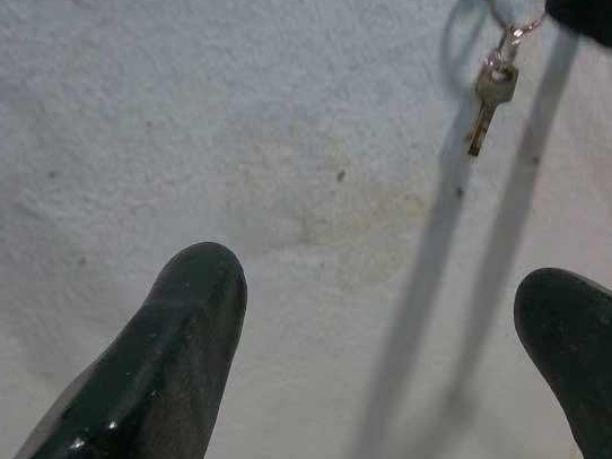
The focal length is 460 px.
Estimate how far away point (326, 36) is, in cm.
16.2
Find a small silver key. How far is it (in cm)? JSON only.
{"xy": [496, 83], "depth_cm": 20.7}
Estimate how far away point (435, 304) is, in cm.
25.3
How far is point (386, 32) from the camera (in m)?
0.172
